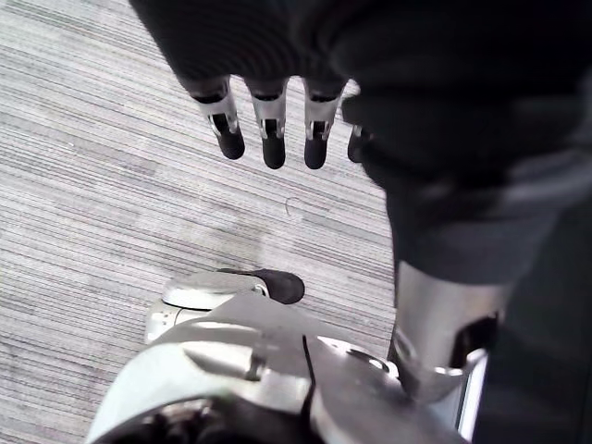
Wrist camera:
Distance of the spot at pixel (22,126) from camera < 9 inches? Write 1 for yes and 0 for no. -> 0
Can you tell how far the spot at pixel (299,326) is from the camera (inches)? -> Roughly 6.6 inches from the viewpoint.
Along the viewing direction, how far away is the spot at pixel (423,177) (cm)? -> Depth: 6.1 centimeters.
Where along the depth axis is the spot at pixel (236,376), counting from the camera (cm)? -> 9.6 centimeters or so.
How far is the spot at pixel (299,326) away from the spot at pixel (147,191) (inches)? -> ~19.9 inches
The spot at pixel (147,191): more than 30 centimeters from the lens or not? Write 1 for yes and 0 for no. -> 1
